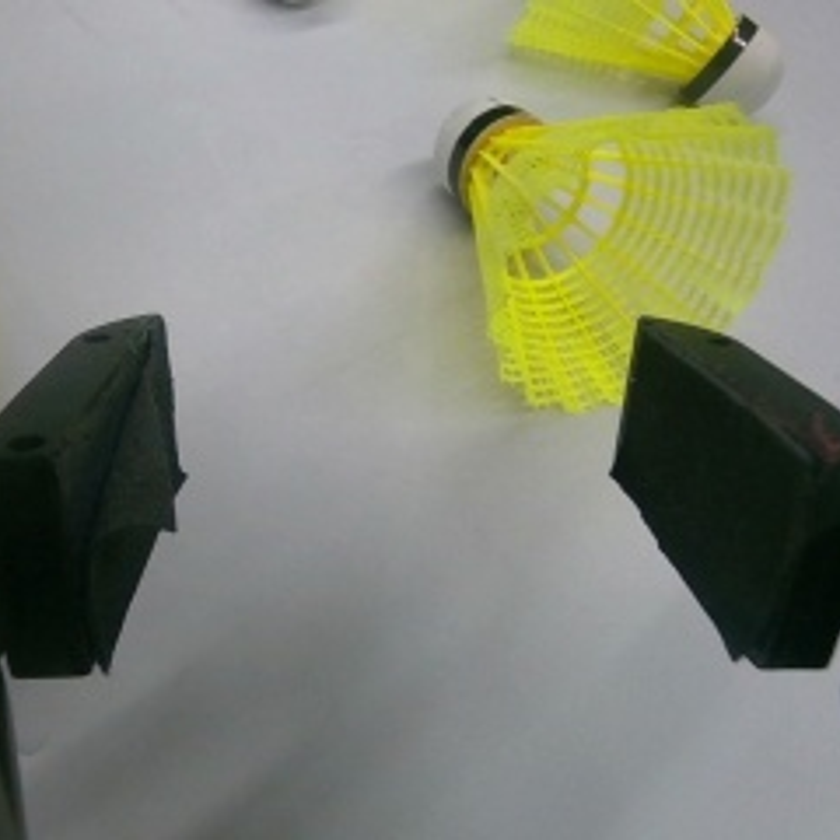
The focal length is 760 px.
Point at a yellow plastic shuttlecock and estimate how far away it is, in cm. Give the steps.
Position in the image: (624, 204)
Edges: (479, 256), (766, 260)
Apparent span = √((766 - 479)² + (260 - 256)²) = 287 px
True span ≈ 5.9 cm
Depth = focal length × true span / apparent span = 760 × 5.9 / 287 = 15.6 cm
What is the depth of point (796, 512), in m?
0.077
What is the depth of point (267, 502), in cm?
14.0
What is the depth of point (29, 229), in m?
0.171
